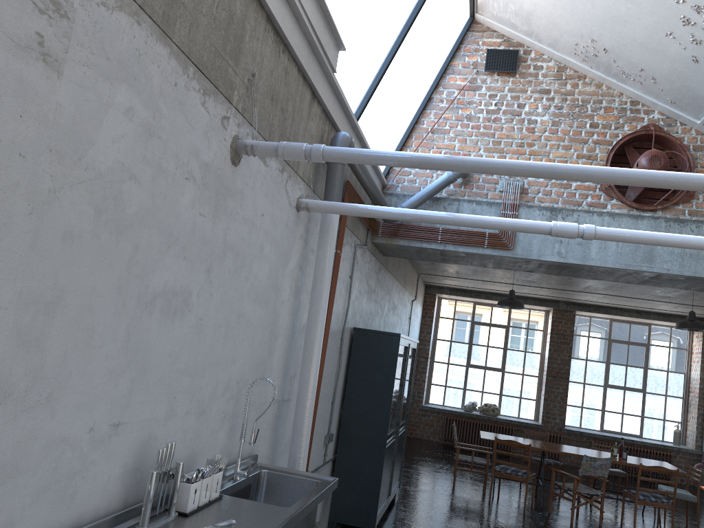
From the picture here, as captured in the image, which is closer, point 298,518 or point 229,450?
point 298,518

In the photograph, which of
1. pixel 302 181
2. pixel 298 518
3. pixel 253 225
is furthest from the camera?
pixel 302 181

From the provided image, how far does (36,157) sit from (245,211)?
1.78 m

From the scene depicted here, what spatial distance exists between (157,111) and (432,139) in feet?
18.9

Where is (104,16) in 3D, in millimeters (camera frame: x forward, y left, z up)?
(2246, 911, 913)

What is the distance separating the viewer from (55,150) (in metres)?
2.07

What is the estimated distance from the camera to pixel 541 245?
24.3 feet

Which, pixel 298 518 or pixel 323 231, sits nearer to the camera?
pixel 298 518

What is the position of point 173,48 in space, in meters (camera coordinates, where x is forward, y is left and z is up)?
(2.73, 0.80, 0.96)

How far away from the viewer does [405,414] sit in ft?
29.6

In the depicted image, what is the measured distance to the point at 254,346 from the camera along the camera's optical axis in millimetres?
4137

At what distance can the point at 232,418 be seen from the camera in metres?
3.90

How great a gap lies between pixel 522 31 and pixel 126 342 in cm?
683

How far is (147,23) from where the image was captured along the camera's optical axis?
2512 millimetres

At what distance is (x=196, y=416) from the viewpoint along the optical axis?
339 cm

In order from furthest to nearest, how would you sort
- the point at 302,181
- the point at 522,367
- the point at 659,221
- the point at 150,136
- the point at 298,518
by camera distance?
the point at 522,367, the point at 659,221, the point at 302,181, the point at 298,518, the point at 150,136

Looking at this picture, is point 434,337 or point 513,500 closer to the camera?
point 513,500

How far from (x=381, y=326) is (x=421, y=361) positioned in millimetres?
6592

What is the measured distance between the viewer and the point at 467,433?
14985 mm

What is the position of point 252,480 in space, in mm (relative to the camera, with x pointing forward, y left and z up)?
(4038, 658, -1437)

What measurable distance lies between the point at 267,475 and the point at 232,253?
64.2 inches

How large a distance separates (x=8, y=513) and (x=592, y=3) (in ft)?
22.2

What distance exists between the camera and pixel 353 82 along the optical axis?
570 cm
